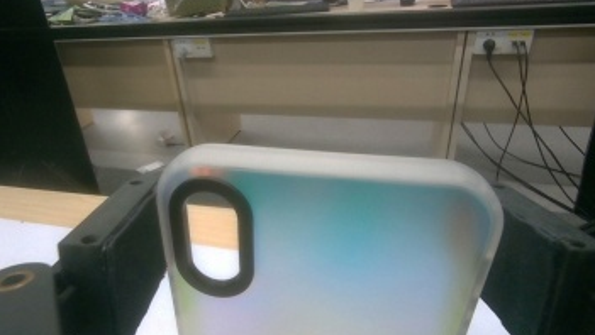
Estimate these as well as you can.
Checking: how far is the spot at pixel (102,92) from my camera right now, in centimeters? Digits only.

178.7

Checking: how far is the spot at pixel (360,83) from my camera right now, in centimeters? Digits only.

151.8

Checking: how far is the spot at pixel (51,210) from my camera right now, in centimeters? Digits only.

50.7

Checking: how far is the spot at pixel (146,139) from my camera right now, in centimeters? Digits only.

229.6

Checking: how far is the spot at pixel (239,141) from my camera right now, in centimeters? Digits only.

222.2

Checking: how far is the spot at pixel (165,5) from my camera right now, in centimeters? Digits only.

163.0

